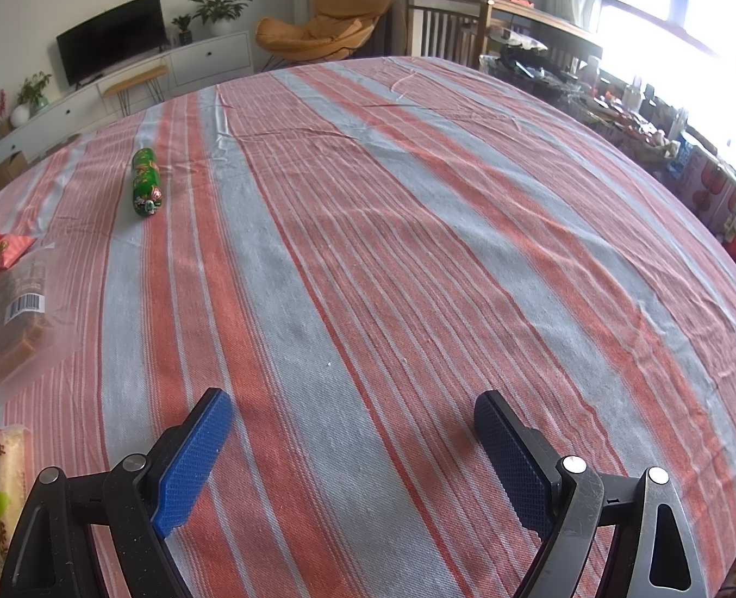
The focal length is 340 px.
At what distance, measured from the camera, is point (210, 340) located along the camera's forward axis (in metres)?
0.125

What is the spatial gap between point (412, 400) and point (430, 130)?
22.4 cm

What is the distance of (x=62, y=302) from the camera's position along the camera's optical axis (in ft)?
0.432

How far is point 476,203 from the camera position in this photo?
18.7 cm

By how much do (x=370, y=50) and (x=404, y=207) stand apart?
2.246 meters

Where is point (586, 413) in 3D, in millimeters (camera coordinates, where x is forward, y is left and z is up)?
(109, -89, -45)

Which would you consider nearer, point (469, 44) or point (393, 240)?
point (393, 240)

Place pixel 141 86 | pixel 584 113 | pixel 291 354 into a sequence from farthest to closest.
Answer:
pixel 141 86 > pixel 584 113 > pixel 291 354

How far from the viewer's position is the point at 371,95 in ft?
0.991

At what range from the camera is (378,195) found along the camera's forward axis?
0.611 ft

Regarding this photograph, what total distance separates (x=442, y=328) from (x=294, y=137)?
19.0 centimetres

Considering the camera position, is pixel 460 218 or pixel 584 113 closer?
pixel 460 218

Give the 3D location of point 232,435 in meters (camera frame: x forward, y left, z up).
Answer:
(0.102, 0.046, -0.047)

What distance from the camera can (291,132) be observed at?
239 mm

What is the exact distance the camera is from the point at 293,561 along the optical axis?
77 mm

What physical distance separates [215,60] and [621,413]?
262.1cm

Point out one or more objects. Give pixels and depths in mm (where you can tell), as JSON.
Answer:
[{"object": "clear pack", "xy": [8, 324]}, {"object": "green sausage", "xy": [147, 182], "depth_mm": 165}, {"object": "cluttered shelf", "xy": [679, 161]}, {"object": "pale bar", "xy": [2, 481]}]

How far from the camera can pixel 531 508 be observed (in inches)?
2.58
